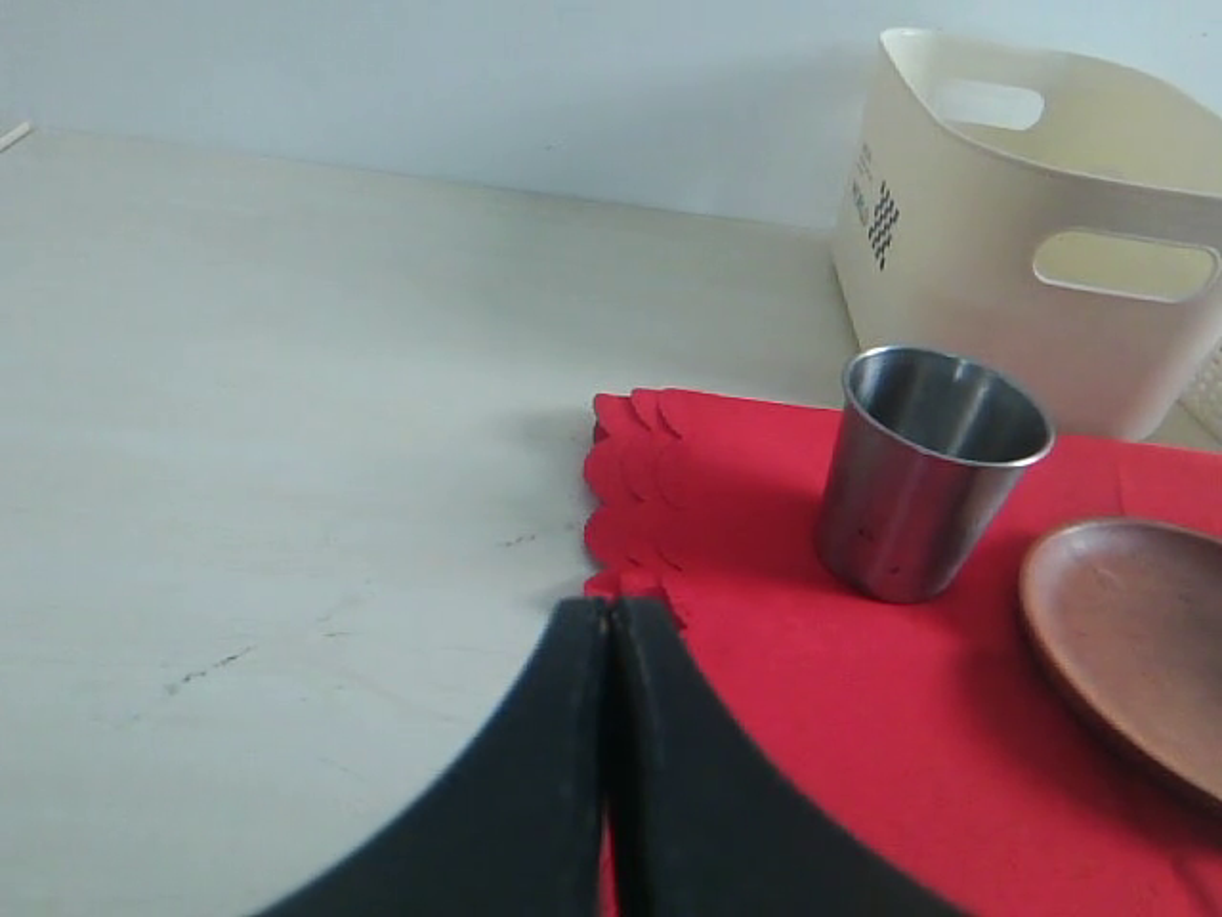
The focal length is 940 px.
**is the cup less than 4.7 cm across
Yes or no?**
no

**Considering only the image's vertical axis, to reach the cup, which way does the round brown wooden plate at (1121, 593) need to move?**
up

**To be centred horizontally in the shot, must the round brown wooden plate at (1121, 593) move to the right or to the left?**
left

